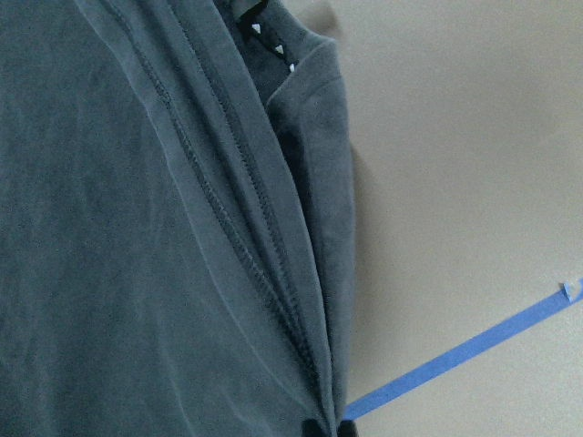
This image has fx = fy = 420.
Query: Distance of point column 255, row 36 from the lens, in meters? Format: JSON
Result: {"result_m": 0.232}
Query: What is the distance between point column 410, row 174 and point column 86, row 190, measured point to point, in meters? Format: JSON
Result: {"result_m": 0.195}
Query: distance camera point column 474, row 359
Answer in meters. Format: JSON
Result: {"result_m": 0.245}
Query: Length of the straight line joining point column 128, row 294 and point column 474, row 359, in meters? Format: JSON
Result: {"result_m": 0.209}
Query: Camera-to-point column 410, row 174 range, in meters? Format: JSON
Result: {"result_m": 0.243}
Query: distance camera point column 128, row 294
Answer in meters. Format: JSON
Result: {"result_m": 0.257}
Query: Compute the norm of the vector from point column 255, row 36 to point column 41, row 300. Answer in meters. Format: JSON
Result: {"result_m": 0.204}
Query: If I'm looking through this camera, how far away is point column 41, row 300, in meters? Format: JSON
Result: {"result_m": 0.260}
